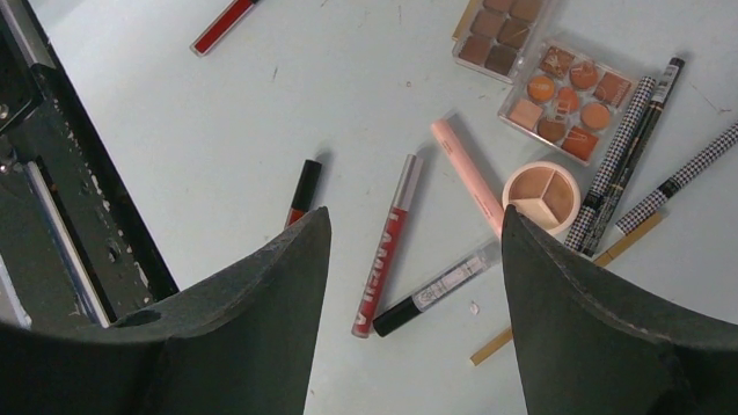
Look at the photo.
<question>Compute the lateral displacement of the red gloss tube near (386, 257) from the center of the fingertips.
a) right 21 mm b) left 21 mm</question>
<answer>b</answer>
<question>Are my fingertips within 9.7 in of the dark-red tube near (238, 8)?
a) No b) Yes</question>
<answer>a</answer>
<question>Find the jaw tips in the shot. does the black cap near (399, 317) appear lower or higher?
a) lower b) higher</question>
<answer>a</answer>
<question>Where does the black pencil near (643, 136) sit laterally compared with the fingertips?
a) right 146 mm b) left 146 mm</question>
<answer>a</answer>
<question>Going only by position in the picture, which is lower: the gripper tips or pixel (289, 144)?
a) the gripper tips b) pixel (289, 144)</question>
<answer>a</answer>
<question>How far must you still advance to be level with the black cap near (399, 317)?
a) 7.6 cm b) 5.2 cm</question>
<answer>b</answer>
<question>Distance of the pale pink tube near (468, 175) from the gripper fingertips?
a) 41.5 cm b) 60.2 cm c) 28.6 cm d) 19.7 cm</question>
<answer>d</answer>
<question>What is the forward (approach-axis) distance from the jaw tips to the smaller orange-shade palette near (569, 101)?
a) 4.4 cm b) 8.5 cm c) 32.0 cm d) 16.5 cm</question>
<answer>d</answer>
